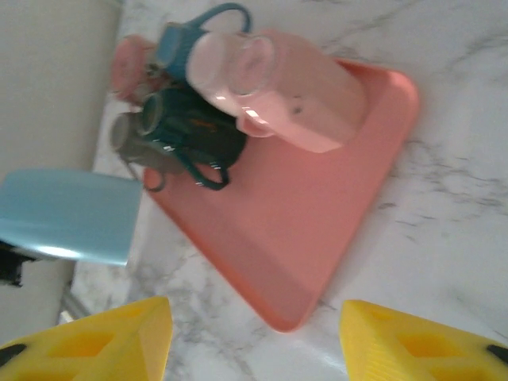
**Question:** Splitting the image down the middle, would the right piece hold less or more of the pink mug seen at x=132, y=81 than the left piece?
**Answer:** less

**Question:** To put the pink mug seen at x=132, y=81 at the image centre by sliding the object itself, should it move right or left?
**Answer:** right

